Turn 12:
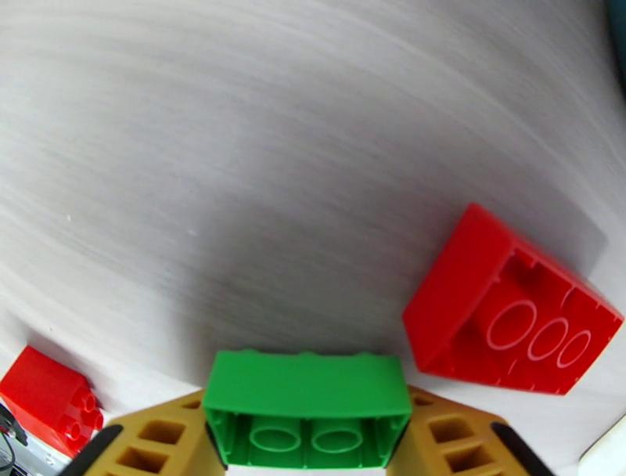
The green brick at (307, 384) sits 7.2 centimetres from the camera.
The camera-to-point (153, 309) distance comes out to 8.3 centimetres.
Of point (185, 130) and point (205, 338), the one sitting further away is point (205, 338).
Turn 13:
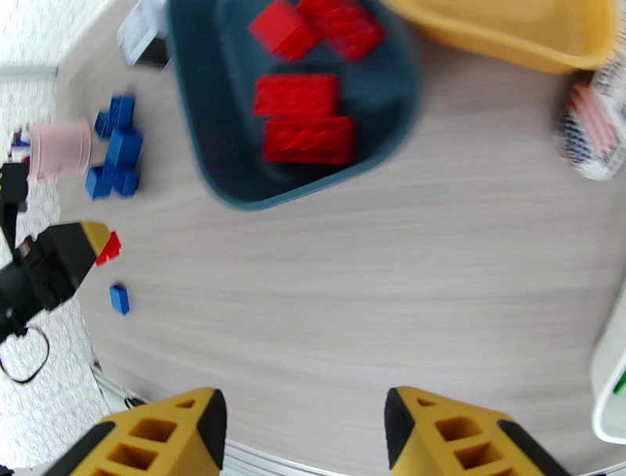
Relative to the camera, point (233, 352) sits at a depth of 34.3 centimetres.
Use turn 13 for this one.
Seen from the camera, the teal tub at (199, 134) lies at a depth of 22.5 centimetres.
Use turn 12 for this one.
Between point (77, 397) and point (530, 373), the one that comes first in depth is point (530, 373).
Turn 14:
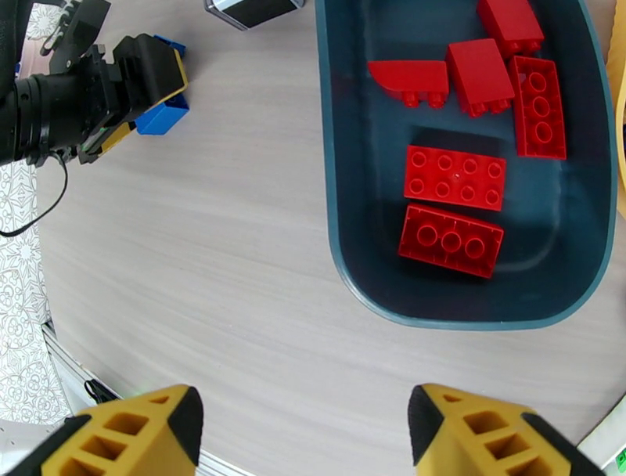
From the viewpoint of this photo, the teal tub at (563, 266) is 15.8 centimetres away.
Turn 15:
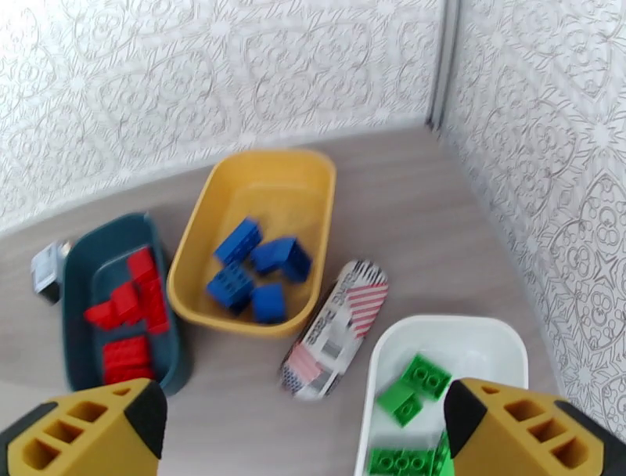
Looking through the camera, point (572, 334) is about 31.3 centimetres away.
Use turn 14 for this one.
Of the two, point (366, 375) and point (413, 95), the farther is point (366, 375).
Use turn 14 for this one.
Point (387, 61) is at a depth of 16.5 centimetres.
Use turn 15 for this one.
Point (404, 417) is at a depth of 28.3 centimetres.
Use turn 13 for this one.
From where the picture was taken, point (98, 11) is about 38.7 centimetres away.
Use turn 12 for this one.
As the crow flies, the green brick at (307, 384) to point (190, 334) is 3.6 centimetres.
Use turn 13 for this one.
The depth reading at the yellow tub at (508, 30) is 15.9 centimetres.
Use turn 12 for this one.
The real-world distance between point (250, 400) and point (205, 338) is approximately 2.7 centimetres.
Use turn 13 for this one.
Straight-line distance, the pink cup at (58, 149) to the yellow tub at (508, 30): 54.7 centimetres.
